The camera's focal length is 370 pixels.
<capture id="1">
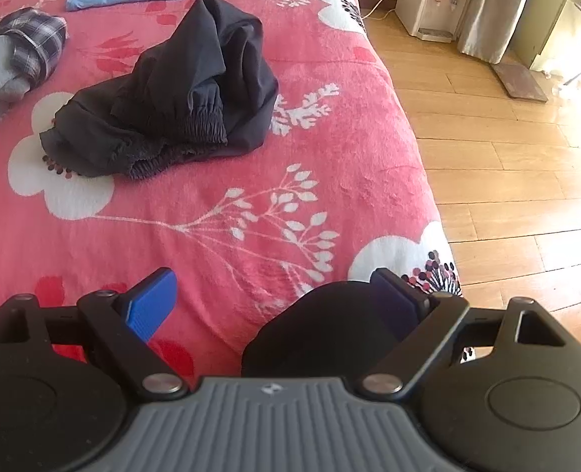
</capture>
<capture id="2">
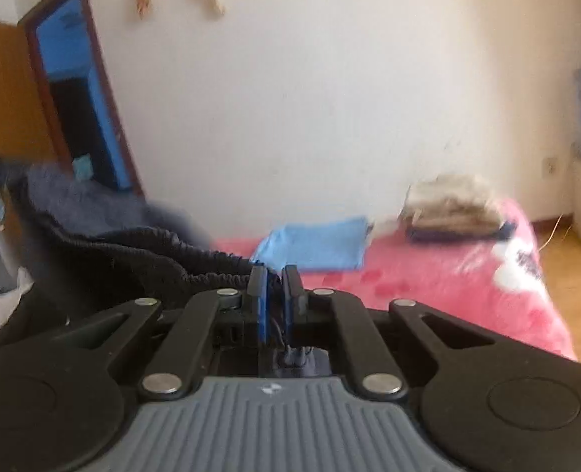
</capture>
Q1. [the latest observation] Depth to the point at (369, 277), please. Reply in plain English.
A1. 31.3 inches.

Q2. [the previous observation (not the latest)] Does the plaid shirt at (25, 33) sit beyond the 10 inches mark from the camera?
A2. Yes.

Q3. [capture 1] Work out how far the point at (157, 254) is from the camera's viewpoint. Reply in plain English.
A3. About 15.6 inches.

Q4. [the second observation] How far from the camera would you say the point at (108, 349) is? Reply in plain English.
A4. Around 2.6 inches.

